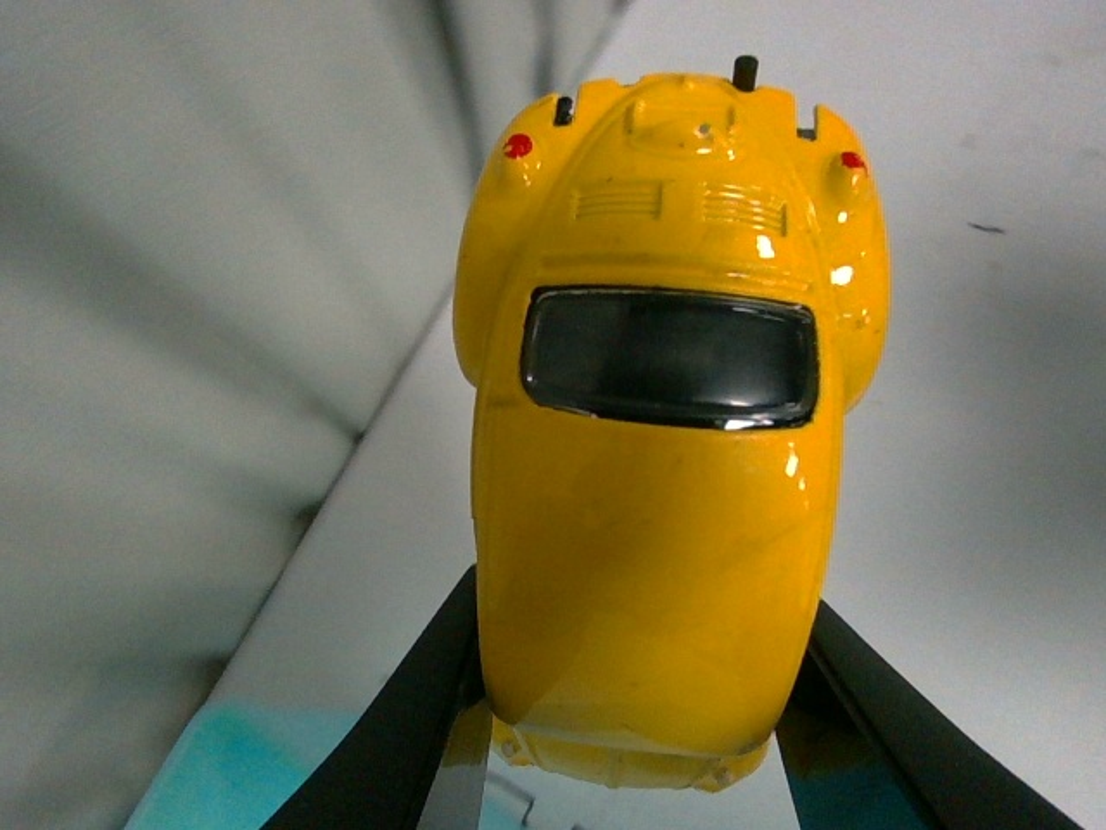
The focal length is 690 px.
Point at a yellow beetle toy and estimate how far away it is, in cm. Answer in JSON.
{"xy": [674, 268], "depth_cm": 6.5}
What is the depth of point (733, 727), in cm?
7.1
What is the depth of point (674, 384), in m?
0.064
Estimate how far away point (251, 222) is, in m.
0.220
